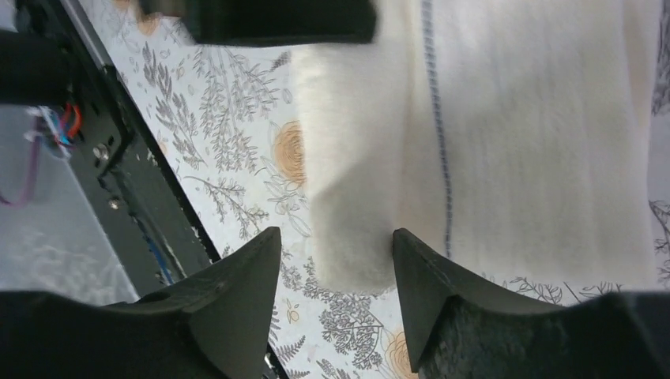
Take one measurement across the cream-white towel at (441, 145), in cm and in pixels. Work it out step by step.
Physical span ≈ 14.4 cm
Edge pixels: (304, 145), (648, 145)
Span in pixels = 648 - 304 = 344 px
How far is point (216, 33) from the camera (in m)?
0.107
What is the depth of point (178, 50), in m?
0.255
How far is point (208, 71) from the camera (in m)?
0.244
